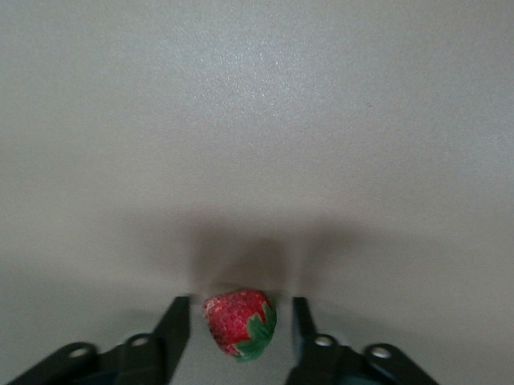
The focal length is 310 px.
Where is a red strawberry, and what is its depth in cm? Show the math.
Position in the image: (242, 316)
Edge pixels: (232, 292), (256, 357)
Size in pixels = sqrt((256 - 232)^2 + (357 - 292)^2) = 69 px
True size: about 3.1 cm
Distance from the camera = focal length * true size / size in pixels = 310 * 3.1 / 69 = 13.9 cm
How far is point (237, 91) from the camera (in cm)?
14.7
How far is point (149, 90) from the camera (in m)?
0.148
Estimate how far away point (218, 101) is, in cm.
14.8
